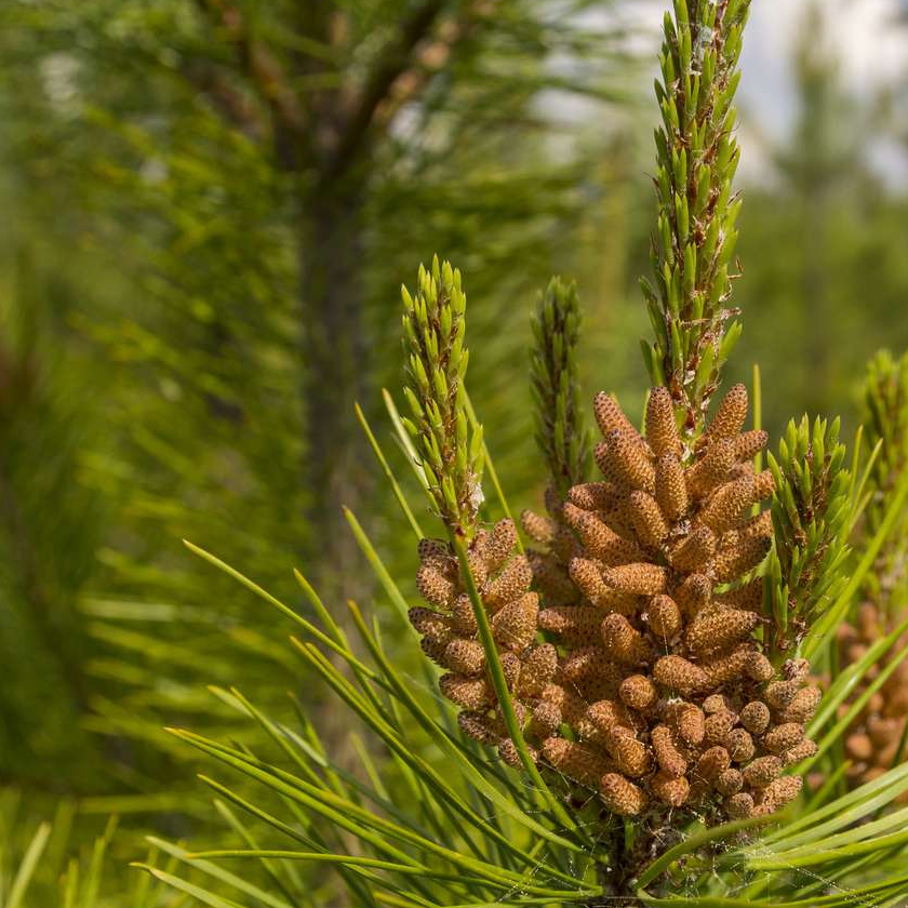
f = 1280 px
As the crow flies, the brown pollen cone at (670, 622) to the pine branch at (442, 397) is 56 mm.
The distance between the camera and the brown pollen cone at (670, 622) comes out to 216 mm.
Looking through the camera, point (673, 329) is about 213 mm away.
